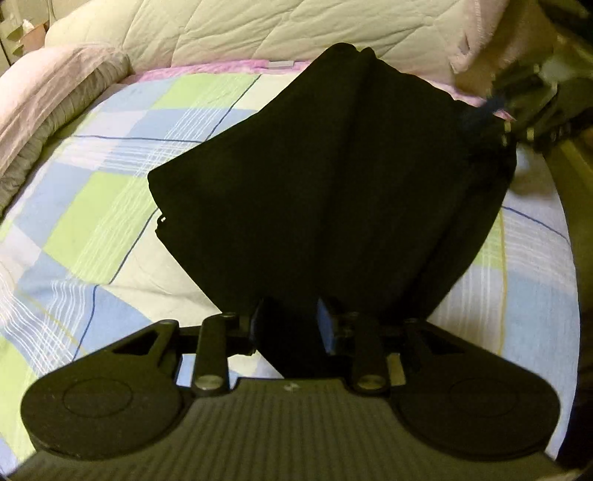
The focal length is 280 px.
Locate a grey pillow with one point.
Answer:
(44, 85)

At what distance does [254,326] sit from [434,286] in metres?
0.139

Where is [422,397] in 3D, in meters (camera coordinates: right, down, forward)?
(0.029, 0.035, 0.053)

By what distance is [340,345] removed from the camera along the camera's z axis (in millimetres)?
93

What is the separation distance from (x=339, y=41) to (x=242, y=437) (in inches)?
18.12

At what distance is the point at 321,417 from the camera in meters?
0.050

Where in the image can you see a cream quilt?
(259, 29)

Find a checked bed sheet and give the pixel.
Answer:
(92,221)

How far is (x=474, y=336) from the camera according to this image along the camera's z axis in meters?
0.167

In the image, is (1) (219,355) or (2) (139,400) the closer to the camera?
(2) (139,400)

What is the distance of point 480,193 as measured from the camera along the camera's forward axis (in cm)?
20.4

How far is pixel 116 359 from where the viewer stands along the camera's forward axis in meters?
0.062

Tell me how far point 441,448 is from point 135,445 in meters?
0.059

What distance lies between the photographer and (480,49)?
25.7 centimetres

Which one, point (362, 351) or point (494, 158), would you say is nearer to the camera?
point (362, 351)

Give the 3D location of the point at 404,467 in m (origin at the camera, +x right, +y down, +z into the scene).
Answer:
(0.019, 0.039, 0.035)

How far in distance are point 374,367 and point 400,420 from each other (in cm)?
2.1

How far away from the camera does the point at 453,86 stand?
0.329 m

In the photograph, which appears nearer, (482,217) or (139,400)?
(139,400)

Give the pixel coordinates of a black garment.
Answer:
[333, 177]

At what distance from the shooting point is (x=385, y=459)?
0.037 meters
